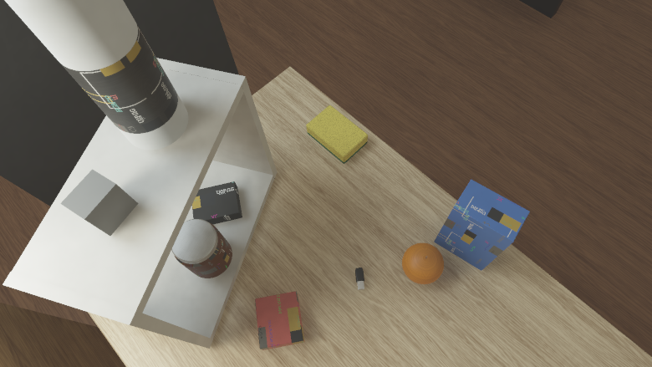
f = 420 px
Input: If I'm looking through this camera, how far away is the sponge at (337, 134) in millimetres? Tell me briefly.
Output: About 883 mm.
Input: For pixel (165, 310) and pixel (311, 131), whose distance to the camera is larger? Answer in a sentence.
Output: Pixel (311, 131) is the farther one.
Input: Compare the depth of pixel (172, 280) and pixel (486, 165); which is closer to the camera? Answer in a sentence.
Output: I'd say pixel (172, 280).
